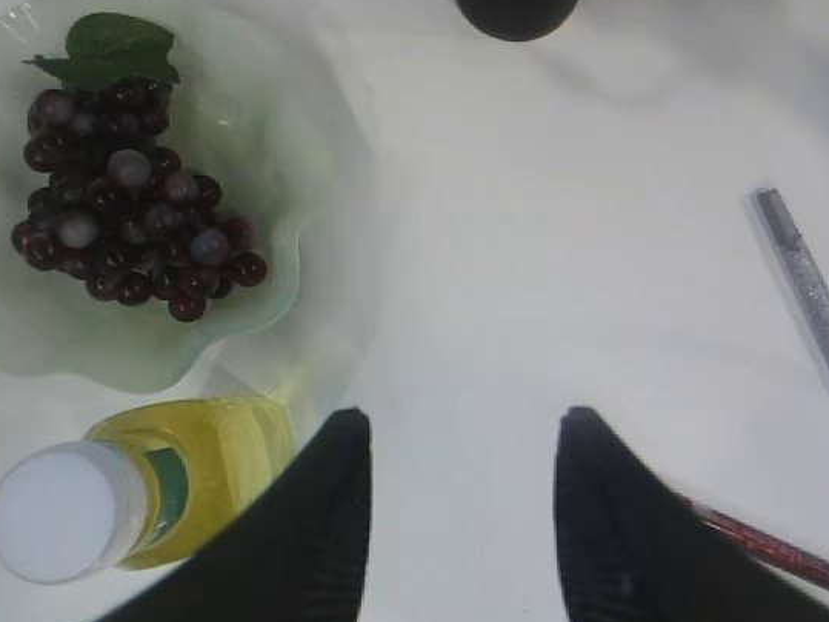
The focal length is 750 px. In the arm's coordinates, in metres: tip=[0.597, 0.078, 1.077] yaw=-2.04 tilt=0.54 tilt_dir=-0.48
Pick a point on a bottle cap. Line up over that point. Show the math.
Bottle cap: pixel (71, 508)
Where the gripper would land: (452, 411)
Error right in the picture ≈ -0.113 m
Error up in the picture ≈ -0.023 m
Picture right, in the arm's axes = (cos(yaw), sin(yaw)) = (cos(-2.04), sin(-2.04)) = (-0.452, -0.892)
Picture up, in the arm's axes = (-sin(yaw), cos(yaw)) = (0.892, -0.452)
Move = error right · picture right + error up · picture up = -0.113 · (-0.452, -0.892) + (-0.023) · (0.892, -0.452) = (0.031, 0.111) m
Goal = tip + move = (0.597, 0.078) + (0.031, 0.111) = (0.628, 0.189) m
Distance to move = √(0.031² + 0.111²) = 0.115 m
Already lined up (within 0.02 m)? 0.115 ≥ 0.02, so no
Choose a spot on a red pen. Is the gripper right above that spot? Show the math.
Red pen: pixel (785, 556)
Where the gripper would land: (452, 411)
Error right in the picture ≈ 0.179 m
Error up in the picture ≈ -0.073 m
Picture right, in the arm's axes = (cos(yaw), sin(yaw)) = (cos(-2.04), sin(-2.04)) = (-0.452, -0.892)
Picture up, in the arm's axes = (-sin(yaw), cos(yaw)) = (0.892, -0.452)
Move = error right · picture right + error up · picture up = 0.179 · (-0.452, -0.892) + (-0.073) · (0.892, -0.452) = (-0.146, -0.127) m
Goal = tip + move = (0.597, 0.078) + (-0.146, -0.127) = (0.451, -0.049) m
Distance to move = √((-0.146)² + (-0.127)²) = 0.194 m
Lined up (within 0.02 m)? 0.194 ≥ 0.02, so no
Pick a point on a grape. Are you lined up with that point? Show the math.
Grape: pixel (129, 167)
Where the gripper would land: (452, 411)
Error right in the picture ≈ -0.156 m
Error up in the picture ≈ 0.115 m
Picture right, in the arm's axes = (cos(yaw), sin(yaw)) = (cos(-2.04), sin(-2.04)) = (-0.452, -0.892)
Picture up, in the arm's axes = (-sin(yaw), cos(yaw)) = (0.892, -0.452)
Move = error right · picture right + error up · picture up = -0.156 · (-0.452, -0.892) + 0.115 · (0.892, -0.452) = (0.173, 0.087) m
Goal = tip + move = (0.597, 0.078) + (0.173, 0.087) = (0.770, 0.165) m
Distance to move = √(0.173² + 0.087²) = 0.194 m
Lined up (within 0.02 m)? 0.194 ≥ 0.02, so no
